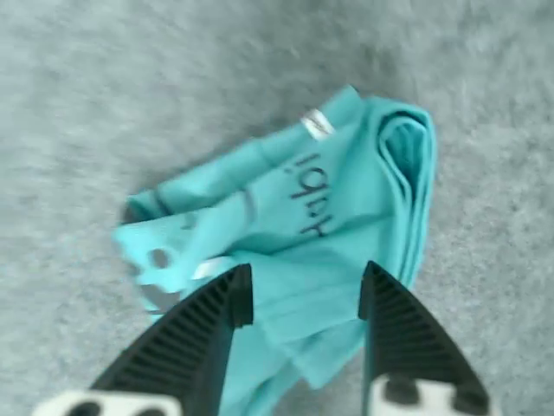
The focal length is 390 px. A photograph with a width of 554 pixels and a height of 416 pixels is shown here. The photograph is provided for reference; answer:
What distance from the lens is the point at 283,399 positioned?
236mm

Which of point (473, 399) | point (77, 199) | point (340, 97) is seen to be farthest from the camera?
point (77, 199)

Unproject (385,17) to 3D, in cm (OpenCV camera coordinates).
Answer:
(5.6, -9.7, 19.9)

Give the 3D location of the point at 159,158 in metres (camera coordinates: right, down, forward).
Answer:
(-0.062, -0.027, 0.211)

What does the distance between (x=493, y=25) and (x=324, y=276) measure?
15.5cm

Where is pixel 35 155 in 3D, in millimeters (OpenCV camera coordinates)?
(-128, -29, 210)

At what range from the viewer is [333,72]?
0.669 feet

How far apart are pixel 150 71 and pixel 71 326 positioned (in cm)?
15.0

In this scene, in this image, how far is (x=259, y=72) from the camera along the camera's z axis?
20.3cm

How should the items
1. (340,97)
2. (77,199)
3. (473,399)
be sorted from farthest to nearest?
(77,199), (340,97), (473,399)

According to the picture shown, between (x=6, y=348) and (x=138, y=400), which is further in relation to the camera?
(x=6, y=348)

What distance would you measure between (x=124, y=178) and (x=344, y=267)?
12.6 cm

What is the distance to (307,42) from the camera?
7.91 inches

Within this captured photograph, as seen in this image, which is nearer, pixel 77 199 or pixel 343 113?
pixel 343 113

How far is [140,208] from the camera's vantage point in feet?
0.695

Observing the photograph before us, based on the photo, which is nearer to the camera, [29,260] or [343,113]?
[343,113]

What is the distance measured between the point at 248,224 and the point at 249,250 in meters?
0.014

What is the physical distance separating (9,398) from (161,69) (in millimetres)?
214

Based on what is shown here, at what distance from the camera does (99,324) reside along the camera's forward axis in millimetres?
226

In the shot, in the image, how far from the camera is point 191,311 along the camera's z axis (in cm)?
10.6

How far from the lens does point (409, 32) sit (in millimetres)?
200

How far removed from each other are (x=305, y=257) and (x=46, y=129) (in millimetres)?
153

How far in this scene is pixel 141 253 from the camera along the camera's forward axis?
0.198m
